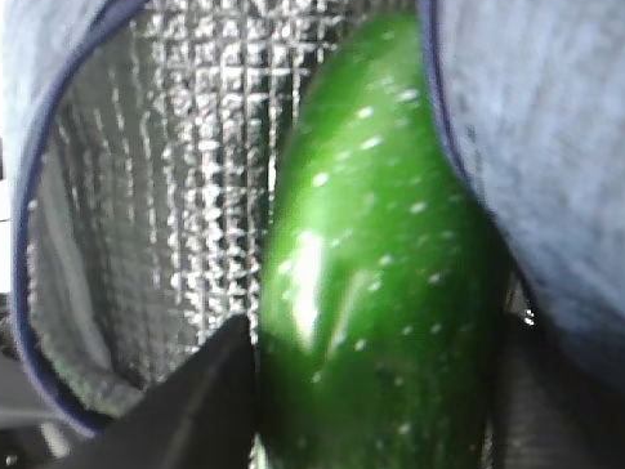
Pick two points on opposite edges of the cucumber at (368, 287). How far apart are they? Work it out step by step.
Actual size ≈ 4.0 cm
Endpoints: (262, 280), (504, 297)
Size in pixels = sqrt((504 - 262)^2 + (297 - 280)^2) = 243 px
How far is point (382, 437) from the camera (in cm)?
9.7
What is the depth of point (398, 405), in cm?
9.6
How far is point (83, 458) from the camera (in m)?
0.07
